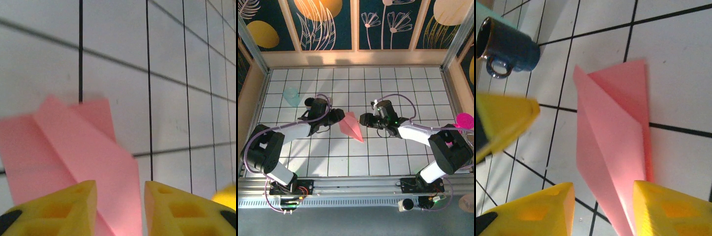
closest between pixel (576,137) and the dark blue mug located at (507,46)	Pixel (576,137)
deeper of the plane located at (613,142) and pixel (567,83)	Pixel (567,83)
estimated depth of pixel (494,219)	6 centimetres
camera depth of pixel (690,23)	16 centimetres
